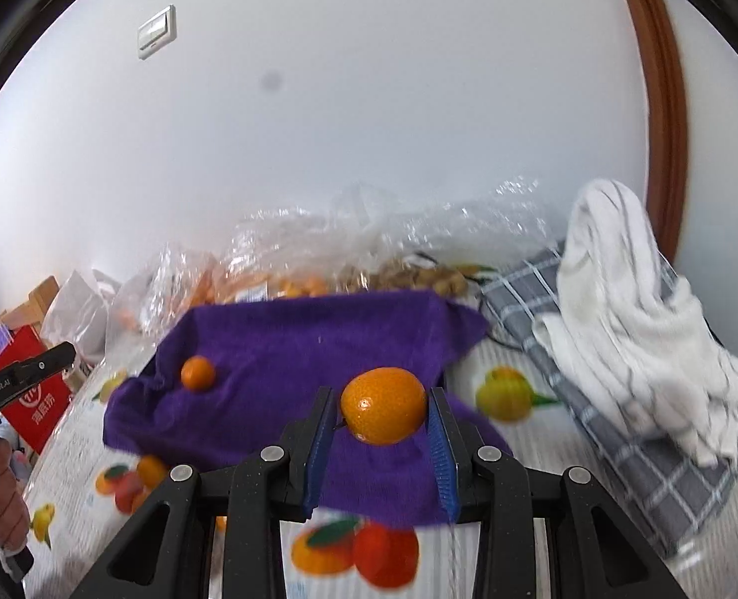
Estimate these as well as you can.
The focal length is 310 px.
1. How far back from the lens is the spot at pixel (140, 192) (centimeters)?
I'd say 43.9 cm.
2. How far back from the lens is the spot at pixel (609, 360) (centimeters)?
I'd say 17.3 cm.
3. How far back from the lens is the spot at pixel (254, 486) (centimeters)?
I'd say 6.1 cm.
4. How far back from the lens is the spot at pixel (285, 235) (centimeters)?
I'd say 39.7 cm.
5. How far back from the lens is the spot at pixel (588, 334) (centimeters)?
I'd say 19.6 cm.
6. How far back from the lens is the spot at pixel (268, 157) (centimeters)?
I'd say 39.9 cm.
